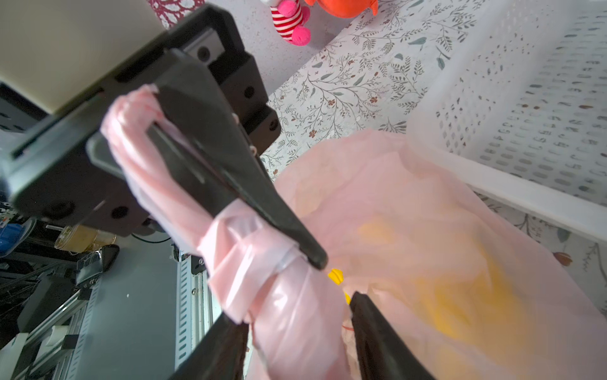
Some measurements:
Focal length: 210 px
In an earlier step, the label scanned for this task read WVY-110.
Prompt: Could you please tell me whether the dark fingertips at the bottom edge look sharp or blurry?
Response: Somewhat blurry

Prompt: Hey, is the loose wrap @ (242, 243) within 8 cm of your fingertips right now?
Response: Yes.

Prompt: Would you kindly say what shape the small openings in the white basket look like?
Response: Small and roughly round

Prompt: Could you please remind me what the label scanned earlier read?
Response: WVY-110

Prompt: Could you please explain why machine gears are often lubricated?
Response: Lubrication reduces friction and wear between the gear teeth.

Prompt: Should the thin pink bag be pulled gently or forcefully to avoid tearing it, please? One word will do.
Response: Gently

